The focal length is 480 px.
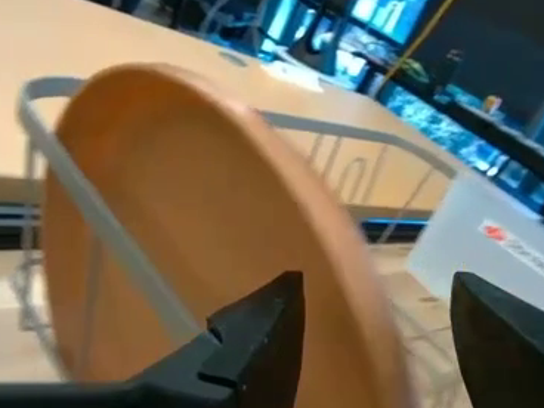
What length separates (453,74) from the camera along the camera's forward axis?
2253 mm

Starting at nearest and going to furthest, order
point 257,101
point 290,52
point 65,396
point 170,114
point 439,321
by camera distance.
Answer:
point 65,396
point 170,114
point 439,321
point 257,101
point 290,52

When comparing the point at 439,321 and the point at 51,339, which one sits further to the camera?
the point at 439,321

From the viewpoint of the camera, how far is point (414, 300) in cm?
50.0

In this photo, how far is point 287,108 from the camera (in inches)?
39.79

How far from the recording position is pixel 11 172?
16.16 inches

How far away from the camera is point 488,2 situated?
315.3 centimetres

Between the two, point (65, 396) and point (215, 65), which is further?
point (215, 65)

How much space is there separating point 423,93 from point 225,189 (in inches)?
92.03

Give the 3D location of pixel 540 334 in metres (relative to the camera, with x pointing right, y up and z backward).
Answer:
(0.041, -0.020, -0.068)

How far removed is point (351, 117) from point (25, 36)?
2.478 feet

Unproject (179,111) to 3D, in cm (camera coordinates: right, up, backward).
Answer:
(-3.2, 3.3, -17.6)

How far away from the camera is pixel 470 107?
84.34 inches

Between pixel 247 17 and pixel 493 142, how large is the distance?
2510 millimetres

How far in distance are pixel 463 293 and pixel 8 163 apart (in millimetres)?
419

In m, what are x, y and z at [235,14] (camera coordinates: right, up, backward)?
(-0.273, 1.499, -3.850)

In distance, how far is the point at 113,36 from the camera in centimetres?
92.2

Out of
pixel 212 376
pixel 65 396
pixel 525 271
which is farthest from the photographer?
pixel 525 271

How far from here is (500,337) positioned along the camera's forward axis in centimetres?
7.6

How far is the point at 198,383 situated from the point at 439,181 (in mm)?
1052

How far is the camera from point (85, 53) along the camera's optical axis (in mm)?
766

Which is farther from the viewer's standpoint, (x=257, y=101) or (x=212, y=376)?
(x=257, y=101)

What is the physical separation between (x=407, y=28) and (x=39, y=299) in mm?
3708
